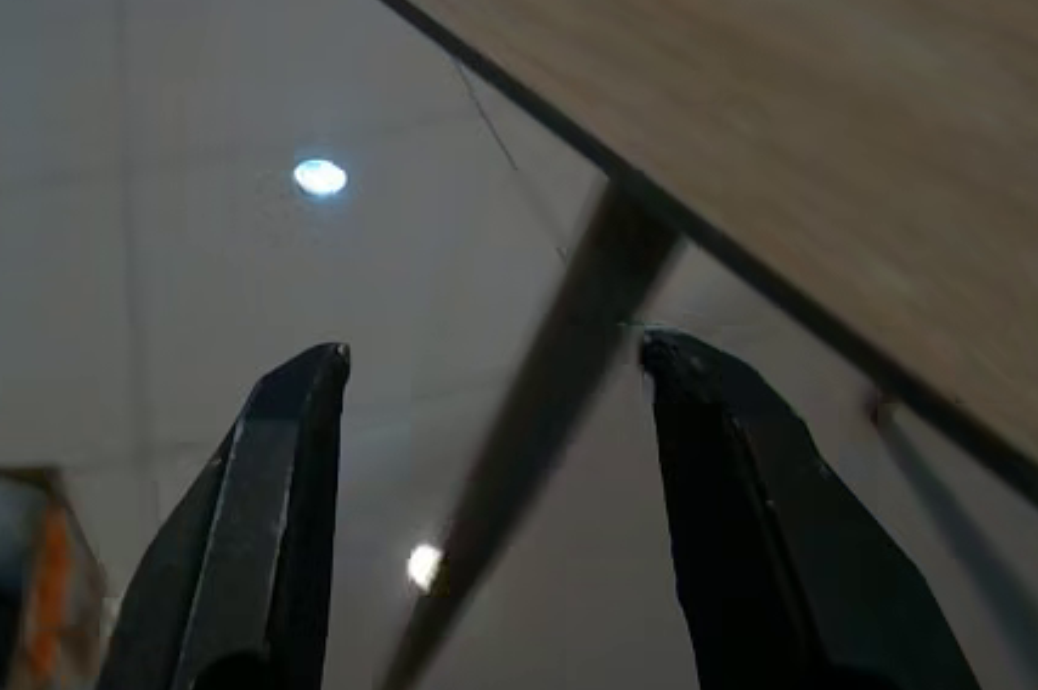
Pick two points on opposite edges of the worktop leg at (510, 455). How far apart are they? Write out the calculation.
Physical size ~ 3.6 cm
Edges: (485, 443), (546, 473)
Apparent size = sqrt((546 - 485)**2 + (473 - 443)**2) = 68 px
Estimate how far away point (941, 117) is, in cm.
24.6
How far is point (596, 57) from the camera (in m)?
0.28
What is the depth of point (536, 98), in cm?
26.6
